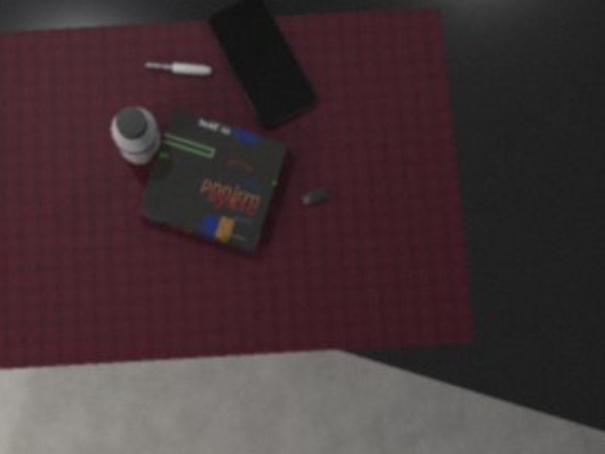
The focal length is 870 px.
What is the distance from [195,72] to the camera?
0.93 metres

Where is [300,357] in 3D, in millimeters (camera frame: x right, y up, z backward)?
(-4, -249, -1676)

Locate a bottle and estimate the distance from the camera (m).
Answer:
[136,134], 0.834 m

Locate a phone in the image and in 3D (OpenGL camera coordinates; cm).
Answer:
(262, 61), at (-4.4, 18.0, -94.1)

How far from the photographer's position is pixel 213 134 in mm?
910

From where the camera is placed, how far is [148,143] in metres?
0.86

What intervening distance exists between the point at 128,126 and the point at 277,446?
969 mm

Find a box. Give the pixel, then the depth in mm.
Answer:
(213,180), 904 mm

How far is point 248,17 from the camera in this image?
0.95 meters

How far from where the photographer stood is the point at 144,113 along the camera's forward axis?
0.86 metres

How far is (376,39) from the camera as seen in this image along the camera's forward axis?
3.160 feet

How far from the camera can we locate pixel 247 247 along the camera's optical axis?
0.90m

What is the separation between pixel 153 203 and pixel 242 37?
208mm

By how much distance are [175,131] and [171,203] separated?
0.08m

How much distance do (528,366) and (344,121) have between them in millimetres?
319

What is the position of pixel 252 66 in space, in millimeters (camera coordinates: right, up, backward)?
(-54, 174, -939)

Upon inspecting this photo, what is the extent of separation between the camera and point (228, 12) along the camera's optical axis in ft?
3.10
